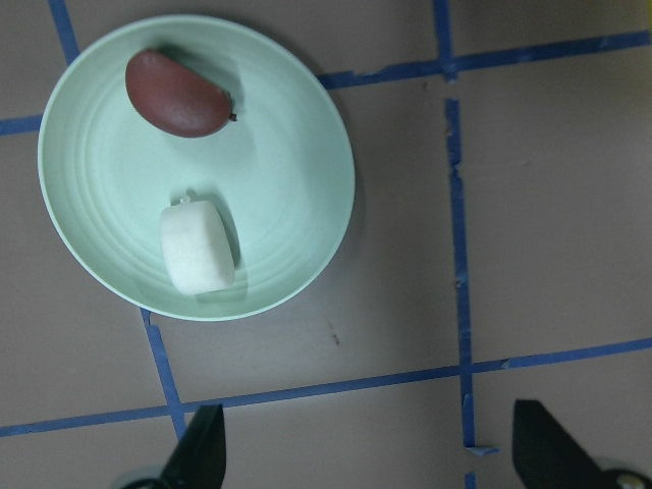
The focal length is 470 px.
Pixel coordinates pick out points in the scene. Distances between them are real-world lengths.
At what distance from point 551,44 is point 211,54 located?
0.221 metres

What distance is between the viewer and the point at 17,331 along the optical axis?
35.7cm

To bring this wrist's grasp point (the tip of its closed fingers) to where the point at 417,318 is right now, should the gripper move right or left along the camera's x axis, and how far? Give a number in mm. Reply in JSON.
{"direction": "right", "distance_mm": 57}

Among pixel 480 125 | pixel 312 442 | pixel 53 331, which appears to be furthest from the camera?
pixel 312 442

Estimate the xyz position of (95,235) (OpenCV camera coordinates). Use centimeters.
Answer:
(-15.9, -0.7, 32.3)

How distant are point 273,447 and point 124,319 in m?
0.165

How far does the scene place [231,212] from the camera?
333 mm

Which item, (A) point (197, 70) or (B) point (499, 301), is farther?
(B) point (499, 301)

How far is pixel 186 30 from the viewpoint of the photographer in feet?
0.925

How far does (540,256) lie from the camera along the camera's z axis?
1.174 ft

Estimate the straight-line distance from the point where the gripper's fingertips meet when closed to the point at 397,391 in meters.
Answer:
0.244

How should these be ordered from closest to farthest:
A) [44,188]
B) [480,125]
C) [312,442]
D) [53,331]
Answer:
1. [44,188]
2. [480,125]
3. [53,331]
4. [312,442]

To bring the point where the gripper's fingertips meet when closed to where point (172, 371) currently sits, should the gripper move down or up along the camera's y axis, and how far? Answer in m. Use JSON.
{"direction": "down", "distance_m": 0.042}

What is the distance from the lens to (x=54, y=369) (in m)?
0.369

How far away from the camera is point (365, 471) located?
0.417 meters

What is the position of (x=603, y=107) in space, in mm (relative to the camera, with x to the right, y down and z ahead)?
(189, -96, 325)

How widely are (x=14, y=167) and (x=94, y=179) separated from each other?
0.055m

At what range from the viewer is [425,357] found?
382mm

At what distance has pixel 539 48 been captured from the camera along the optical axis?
0.311 metres

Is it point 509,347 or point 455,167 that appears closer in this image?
point 455,167

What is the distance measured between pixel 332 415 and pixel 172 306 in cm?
16.2

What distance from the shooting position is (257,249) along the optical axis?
0.342m

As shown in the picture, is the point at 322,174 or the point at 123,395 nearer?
the point at 322,174

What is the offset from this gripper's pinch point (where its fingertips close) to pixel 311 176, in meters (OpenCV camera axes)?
(-0.024, -0.105, 0.164)

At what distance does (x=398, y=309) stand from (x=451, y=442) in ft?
0.458

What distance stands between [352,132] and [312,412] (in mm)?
229

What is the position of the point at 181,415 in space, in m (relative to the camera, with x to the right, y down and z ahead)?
(-0.121, 0.139, 0.390)
